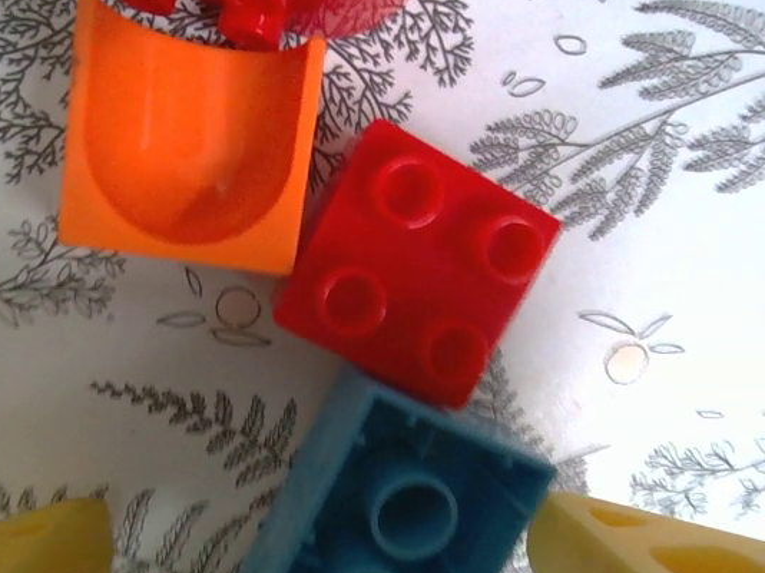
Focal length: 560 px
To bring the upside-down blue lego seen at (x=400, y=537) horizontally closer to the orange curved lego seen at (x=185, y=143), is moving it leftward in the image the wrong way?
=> no
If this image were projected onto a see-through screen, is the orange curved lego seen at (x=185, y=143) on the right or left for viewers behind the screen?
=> right
